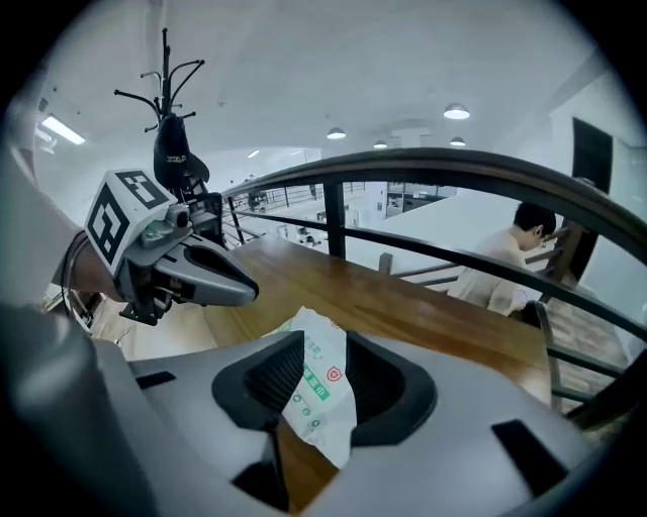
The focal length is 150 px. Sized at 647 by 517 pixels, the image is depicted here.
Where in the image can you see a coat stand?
[165, 89]

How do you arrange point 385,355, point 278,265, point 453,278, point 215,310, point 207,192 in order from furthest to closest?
point 453,278 → point 207,192 → point 278,265 → point 215,310 → point 385,355

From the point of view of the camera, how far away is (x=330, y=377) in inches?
5.96

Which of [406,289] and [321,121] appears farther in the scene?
[321,121]

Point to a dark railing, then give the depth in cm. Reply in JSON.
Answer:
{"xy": [424, 163], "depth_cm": 25.9}

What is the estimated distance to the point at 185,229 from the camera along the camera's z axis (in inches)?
5.41

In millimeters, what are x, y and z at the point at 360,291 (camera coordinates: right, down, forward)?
(76, 75, 324)

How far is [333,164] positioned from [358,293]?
1.221ft

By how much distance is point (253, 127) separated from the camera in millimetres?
2943

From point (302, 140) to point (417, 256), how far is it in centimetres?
461.7

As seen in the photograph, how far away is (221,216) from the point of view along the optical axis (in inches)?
40.32

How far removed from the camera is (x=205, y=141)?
2.542 metres

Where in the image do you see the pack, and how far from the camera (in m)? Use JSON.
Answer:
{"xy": [314, 394], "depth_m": 0.137}

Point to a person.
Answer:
[510, 252]

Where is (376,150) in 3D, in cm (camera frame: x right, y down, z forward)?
(12.6, -26.4, 32.4)

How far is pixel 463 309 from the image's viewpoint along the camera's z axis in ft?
0.767

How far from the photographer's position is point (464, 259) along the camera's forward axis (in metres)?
0.291

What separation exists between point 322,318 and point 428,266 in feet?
6.321

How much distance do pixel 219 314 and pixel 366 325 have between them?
0.311 m

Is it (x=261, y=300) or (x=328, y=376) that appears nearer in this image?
(x=328, y=376)

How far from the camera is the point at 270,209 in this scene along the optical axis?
15.269 feet
